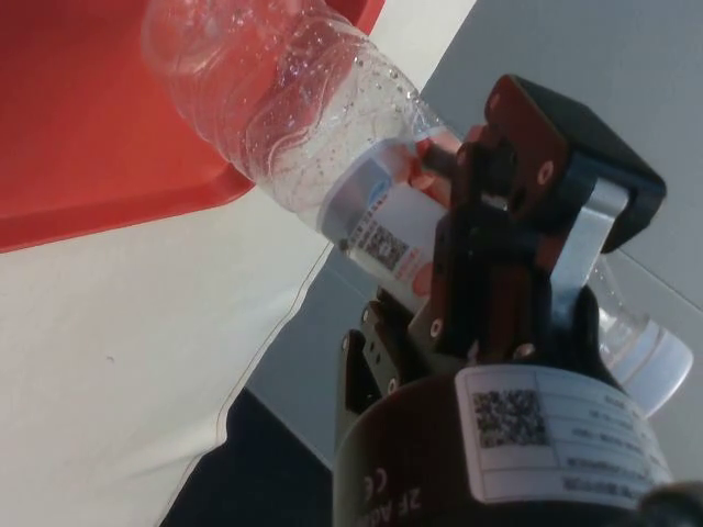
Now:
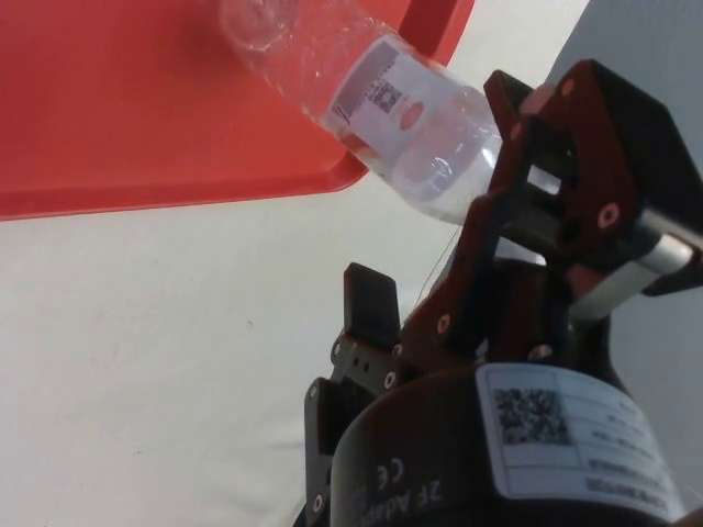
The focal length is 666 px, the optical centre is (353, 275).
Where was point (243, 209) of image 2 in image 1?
[105, 234]
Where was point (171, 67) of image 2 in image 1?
[11, 67]
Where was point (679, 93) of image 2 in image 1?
[534, 72]
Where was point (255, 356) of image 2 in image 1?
[115, 391]
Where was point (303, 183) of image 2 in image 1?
[183, 199]
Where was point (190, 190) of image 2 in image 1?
[38, 224]
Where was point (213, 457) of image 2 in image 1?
[63, 503]
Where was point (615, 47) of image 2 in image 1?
[473, 20]
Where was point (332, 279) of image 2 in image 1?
[207, 295]
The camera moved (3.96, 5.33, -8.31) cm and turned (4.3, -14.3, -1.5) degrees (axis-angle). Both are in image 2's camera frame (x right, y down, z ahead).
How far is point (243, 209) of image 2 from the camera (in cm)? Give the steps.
Same point in image 1: (105, 234)
Lens distortion: small
Without the rotation = (105, 234) rotated by (-4.3, 14.3, 1.5) degrees = (282, 281)
Parallax in y = 281 - 209 = 72 px
Pixels from centre = 281 - 275 = 6 px
Depth = (focal length × move down - pixels from centre × move ahead) / parallax = (666 × 5.33 - 6 × (-8.31)) / 72 = (3549.78 - (-49.86)) / 72 = 3599.64 / 72 = 50.0 cm
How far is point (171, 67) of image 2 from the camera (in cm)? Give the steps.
Same point in image 1: (11, 67)
Lens distortion: small
Without the rotation = (11, 67) rotated by (-4.3, 14.3, 1.5) degrees = (209, 130)
Parallax in y = 130 - 67 = 63 px
Pixels from centre = 130 - 275 = -145 px
Depth = (focal length × move down - pixels from centre × move ahead) / parallax = (666 × 5.33 - (-145) × (-8.31)) / 63 = (3549.78 - 1204.95) / 63 = 2344.83 / 63 = 37.2 cm
